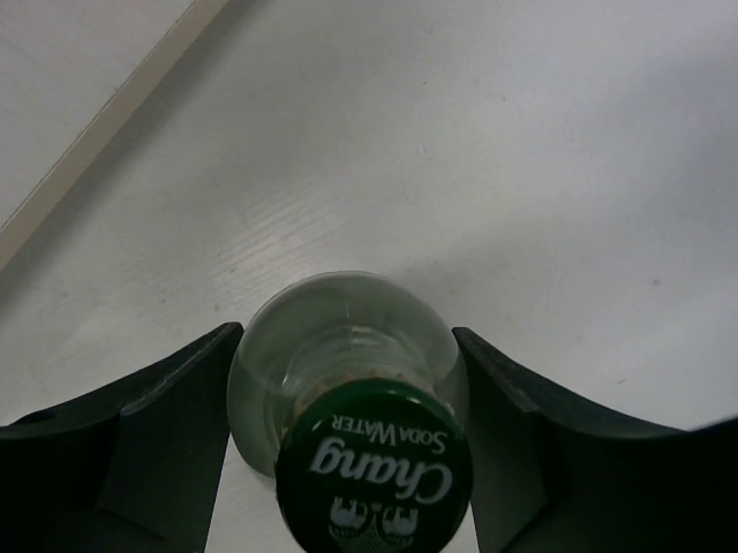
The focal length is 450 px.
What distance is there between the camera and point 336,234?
223mm

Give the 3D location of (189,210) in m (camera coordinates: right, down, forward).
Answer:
(-0.083, -0.035, 0.213)

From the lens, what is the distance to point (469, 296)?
0.23 m

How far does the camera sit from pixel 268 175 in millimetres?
218

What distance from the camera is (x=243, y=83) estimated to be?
0.713ft

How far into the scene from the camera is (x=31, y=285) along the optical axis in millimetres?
204

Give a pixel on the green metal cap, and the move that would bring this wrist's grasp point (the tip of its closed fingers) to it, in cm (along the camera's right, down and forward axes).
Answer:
(352,403), offset (0.4, 0.1, -8.1)

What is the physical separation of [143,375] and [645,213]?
259mm

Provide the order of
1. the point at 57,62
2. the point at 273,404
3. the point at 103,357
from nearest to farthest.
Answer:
the point at 273,404 < the point at 57,62 < the point at 103,357

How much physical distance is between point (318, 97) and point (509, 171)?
10.5cm

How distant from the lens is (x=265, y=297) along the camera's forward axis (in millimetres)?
218

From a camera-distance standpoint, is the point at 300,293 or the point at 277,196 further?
the point at 277,196

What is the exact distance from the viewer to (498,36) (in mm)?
235

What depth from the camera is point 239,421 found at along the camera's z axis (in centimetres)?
10.3

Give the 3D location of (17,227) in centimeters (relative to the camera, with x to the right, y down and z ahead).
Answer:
(-12.0, -2.0, 15.4)

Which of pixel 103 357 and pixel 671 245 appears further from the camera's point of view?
pixel 671 245

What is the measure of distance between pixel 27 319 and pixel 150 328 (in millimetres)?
54

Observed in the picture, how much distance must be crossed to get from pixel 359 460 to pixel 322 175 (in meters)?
0.17
